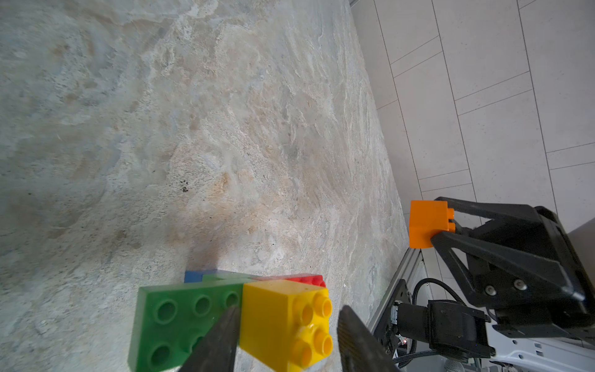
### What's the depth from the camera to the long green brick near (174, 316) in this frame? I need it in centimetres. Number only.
8.9

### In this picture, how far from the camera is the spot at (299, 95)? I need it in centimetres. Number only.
34.3

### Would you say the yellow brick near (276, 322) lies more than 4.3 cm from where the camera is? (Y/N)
Y

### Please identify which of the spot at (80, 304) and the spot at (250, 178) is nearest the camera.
spot at (80, 304)

